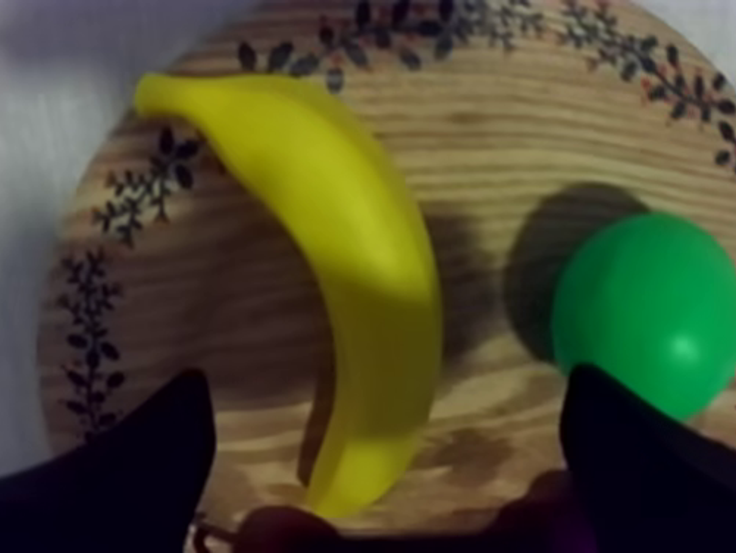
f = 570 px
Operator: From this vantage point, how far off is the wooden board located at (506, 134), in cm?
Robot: 18.3 centimetres
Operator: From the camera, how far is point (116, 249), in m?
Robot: 0.171 metres
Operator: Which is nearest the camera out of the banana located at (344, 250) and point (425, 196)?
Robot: The banana located at (344, 250)
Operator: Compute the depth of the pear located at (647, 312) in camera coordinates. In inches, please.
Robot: 5.8 inches
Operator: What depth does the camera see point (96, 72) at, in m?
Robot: 0.167 metres
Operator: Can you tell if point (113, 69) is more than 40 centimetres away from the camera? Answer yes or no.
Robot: No
